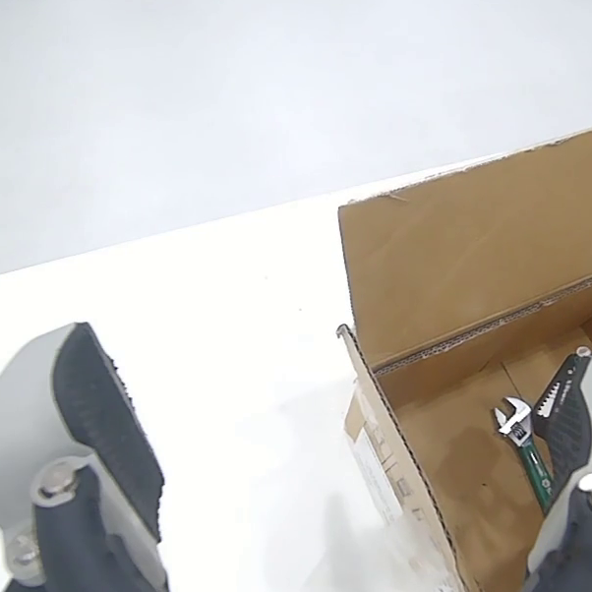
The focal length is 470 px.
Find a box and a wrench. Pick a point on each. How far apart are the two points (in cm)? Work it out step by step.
Box: at (481, 274), depth ≈ 31.5 cm
Wrench: at (515, 426), depth ≈ 46.9 cm
Offset in the image plane ≈ 15.4 cm
Depth offset = 46.9 - 31.5 = 15.4 cm
Total distance = √(offset in the image plane² + depth offset²) = √(15.4² + 15.4²) = 21.8 cm
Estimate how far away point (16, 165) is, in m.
1.289
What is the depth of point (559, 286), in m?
0.358
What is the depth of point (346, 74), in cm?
156.6
